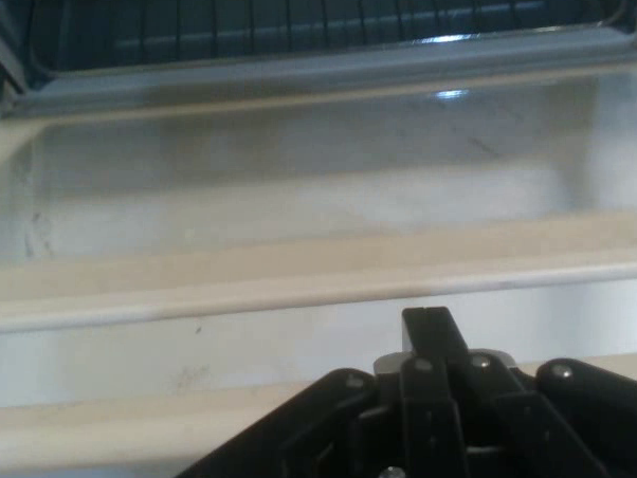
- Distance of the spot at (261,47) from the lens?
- Depth: 43.5 cm.
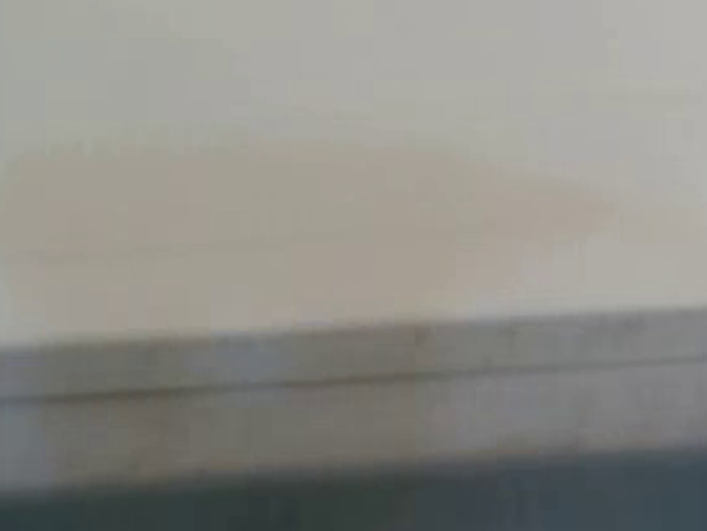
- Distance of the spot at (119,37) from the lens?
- Depth: 34.0 cm.
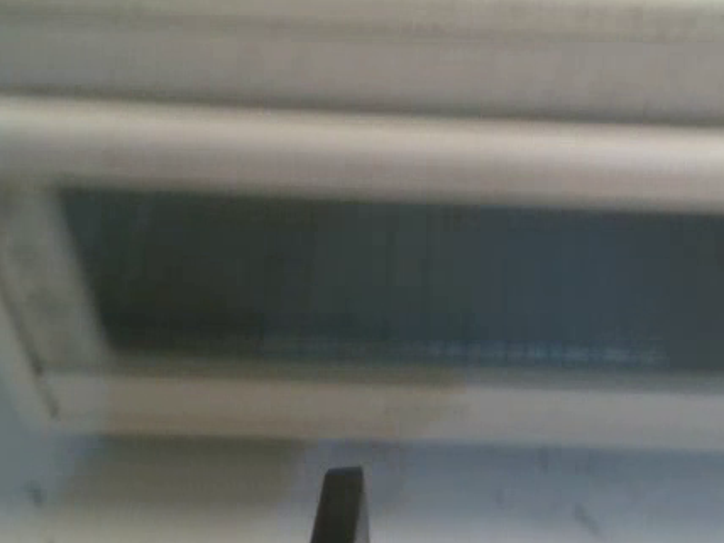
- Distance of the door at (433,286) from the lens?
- Depth: 47.1 cm.
